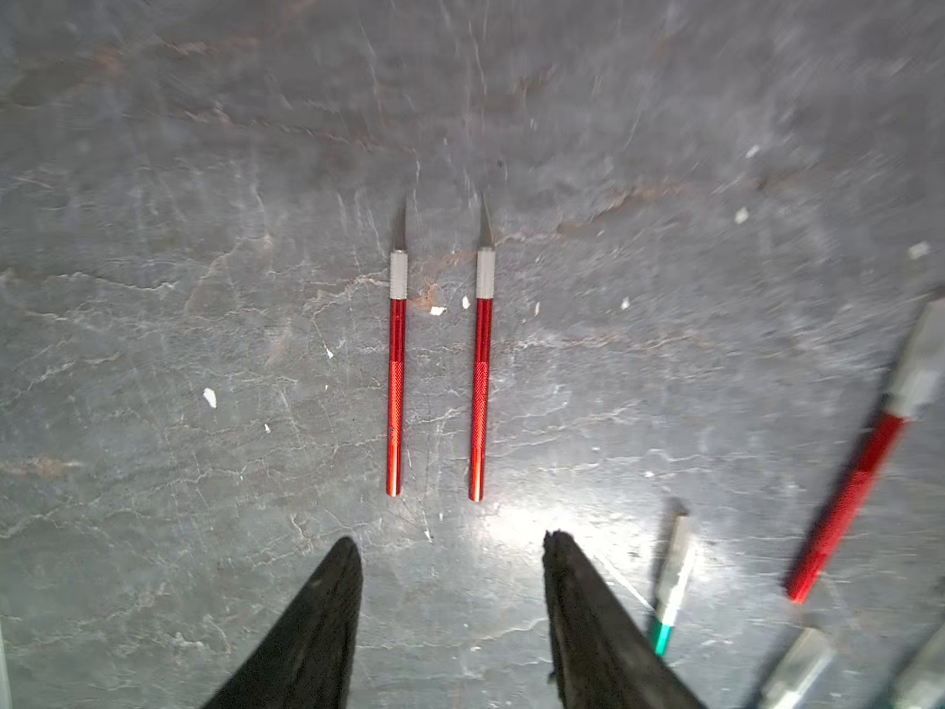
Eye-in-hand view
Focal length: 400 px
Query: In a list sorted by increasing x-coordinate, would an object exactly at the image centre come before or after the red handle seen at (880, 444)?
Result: before
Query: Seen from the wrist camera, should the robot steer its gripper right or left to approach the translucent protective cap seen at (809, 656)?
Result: right
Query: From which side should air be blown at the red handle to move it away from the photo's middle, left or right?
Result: left
